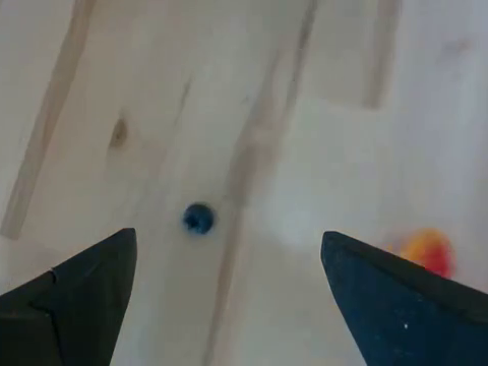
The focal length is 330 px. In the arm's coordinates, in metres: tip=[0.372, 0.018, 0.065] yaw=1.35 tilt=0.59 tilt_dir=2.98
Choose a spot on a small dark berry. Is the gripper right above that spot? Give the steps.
Small dark berry: at (197, 219)
Where the gripper would land: (226, 251)
Gap right in the picture ≈ -0.013 m
Gap up in the picture ≈ 0.014 m
Picture right, in the arm's axes = (cos(yaw), sin(yaw)) = (cos(1.35), sin(1.35)) = (0.219, 0.976)
Picture up, in the arm's axes = (-sin(yaw), cos(yaw)) = (-0.976, 0.219)
Move = gap right × picture right + gap up × picture up = -0.013 × (0.219, 0.976) + 0.014 × (-0.976, 0.219) = (-0.017, -0.010) m
Goal = tip + move = (0.372, 0.018) + (-0.017, -0.010) = (0.355, 0.008) m
Distance to move = √((-0.017)² + (-0.010)²) = 0.01972 m
Lined up (within 0.02 m)? 0.01972 < 0.02, so yes
